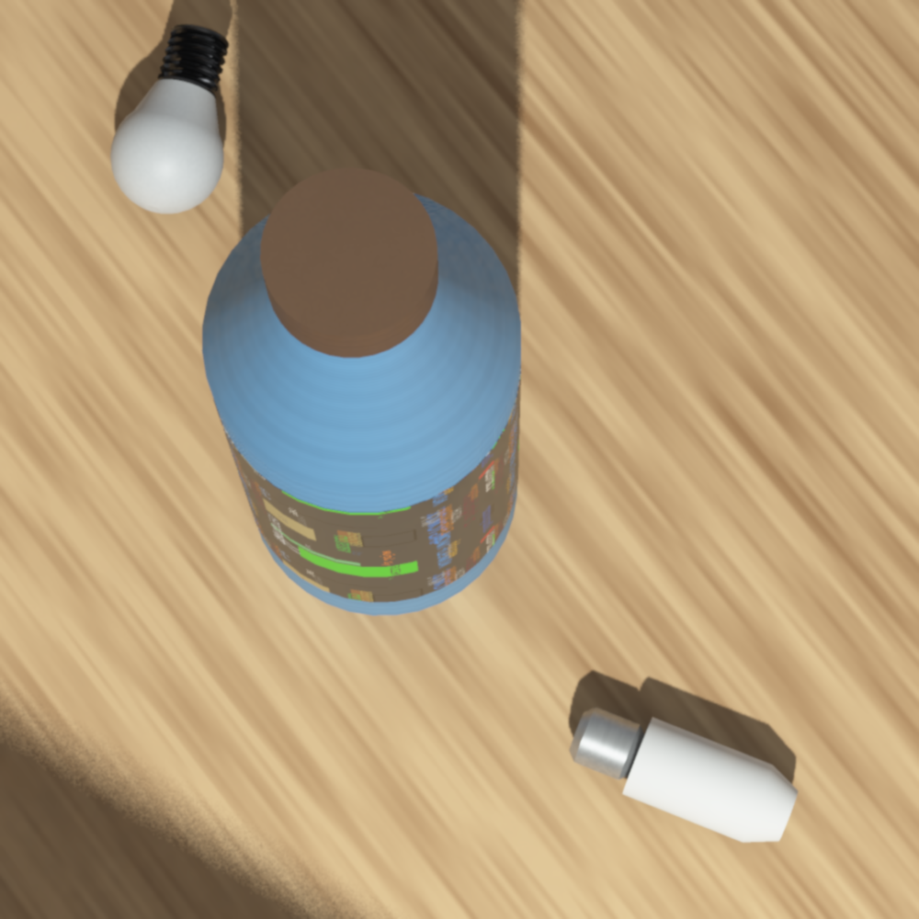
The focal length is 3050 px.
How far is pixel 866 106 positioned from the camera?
2.284 ft

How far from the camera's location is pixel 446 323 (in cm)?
53.8

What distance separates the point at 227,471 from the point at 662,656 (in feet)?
0.34

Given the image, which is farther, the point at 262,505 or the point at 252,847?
the point at 252,847

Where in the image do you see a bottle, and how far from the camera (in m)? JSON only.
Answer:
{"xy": [369, 391], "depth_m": 0.536}

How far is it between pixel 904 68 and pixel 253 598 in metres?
0.19

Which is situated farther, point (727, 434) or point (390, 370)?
point (727, 434)

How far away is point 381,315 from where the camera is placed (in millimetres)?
512

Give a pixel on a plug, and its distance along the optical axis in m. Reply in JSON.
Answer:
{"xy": [687, 776], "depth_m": 0.641}

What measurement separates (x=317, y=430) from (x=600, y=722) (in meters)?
0.13

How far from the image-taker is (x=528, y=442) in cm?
67.8

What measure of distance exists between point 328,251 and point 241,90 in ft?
0.63

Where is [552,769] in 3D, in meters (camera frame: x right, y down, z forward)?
(0.020, 0.067, 0.660)

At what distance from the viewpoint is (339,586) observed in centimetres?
64.4

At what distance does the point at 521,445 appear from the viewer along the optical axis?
0.68 meters

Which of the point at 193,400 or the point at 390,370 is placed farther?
the point at 193,400

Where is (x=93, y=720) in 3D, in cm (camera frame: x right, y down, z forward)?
(-8.0, 5.7, 66.3)

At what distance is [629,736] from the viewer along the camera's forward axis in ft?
2.12

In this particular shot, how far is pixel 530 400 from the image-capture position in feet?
2.23
